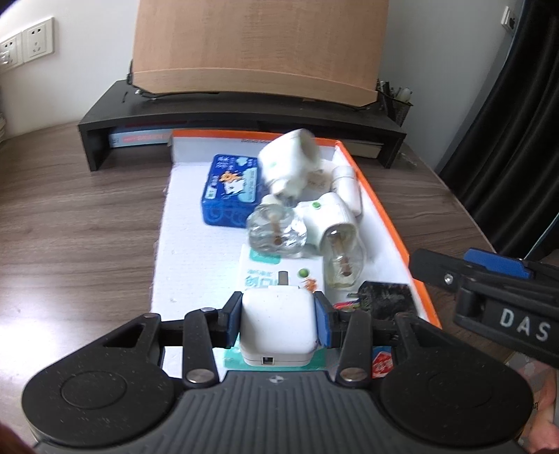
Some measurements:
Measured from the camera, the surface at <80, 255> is 20.7 centimeters away.
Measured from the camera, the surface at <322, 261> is 22.0 centimeters away.
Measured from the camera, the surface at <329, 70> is 33.9 centimeters away.
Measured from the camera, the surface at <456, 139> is 66.9 centimeters away.
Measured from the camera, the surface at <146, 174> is 30.0 centimeters away.
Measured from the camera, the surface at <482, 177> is 58.3 centimeters away.
